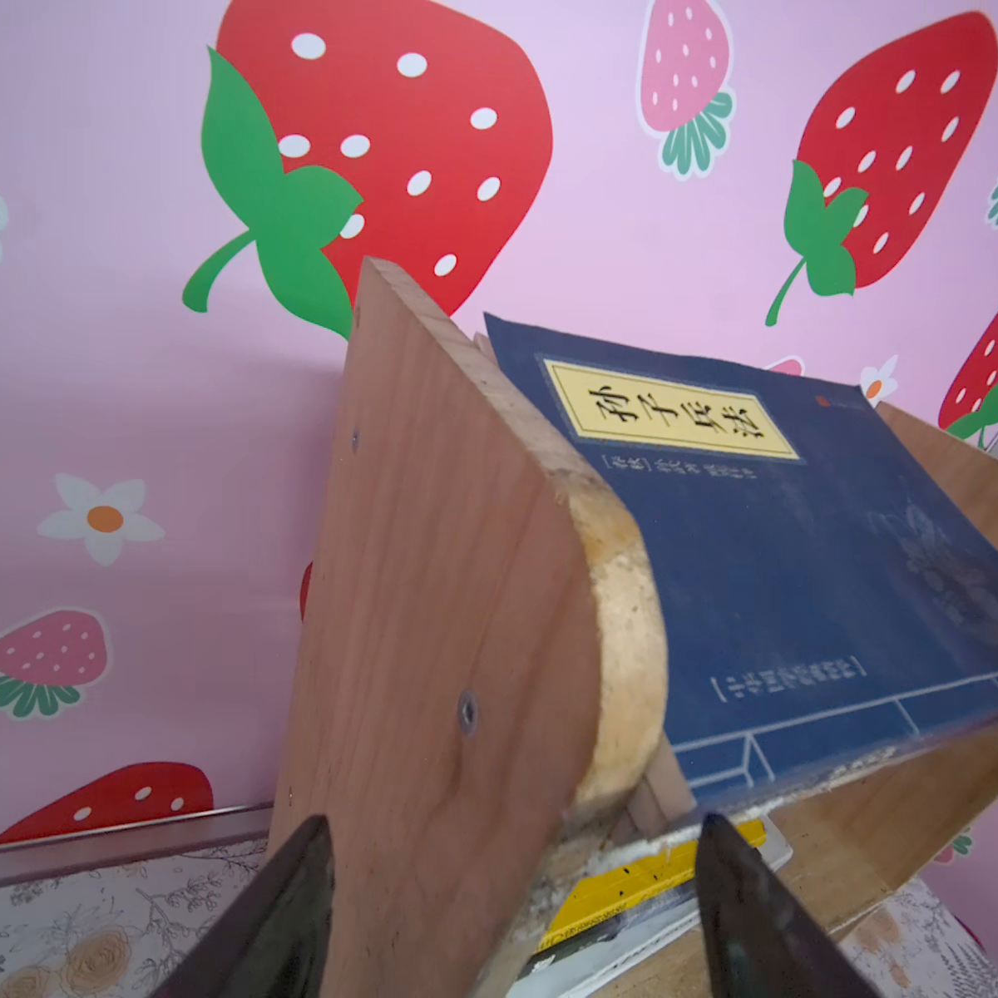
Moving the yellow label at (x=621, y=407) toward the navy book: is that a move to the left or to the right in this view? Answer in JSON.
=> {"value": "right"}
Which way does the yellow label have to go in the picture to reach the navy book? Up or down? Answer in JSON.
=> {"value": "down"}
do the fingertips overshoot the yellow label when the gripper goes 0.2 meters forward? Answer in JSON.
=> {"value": true}
